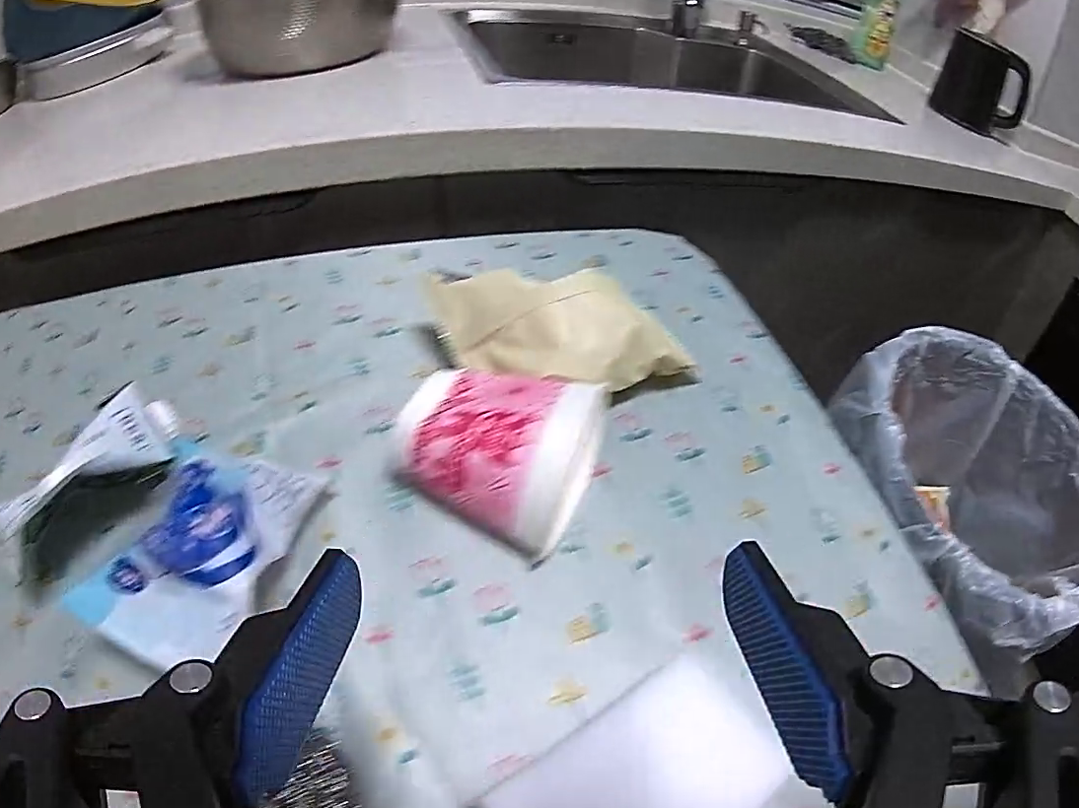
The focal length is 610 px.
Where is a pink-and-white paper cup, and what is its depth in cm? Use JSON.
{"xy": [502, 453], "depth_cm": 25.7}
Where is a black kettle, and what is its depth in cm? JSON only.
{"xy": [980, 79], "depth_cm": 69.6}
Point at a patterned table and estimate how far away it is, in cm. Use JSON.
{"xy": [635, 618], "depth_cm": 25.0}
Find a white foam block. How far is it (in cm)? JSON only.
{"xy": [635, 795], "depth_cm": 17.0}
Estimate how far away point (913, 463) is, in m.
0.488
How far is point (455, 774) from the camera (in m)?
0.197
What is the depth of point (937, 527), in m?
0.286
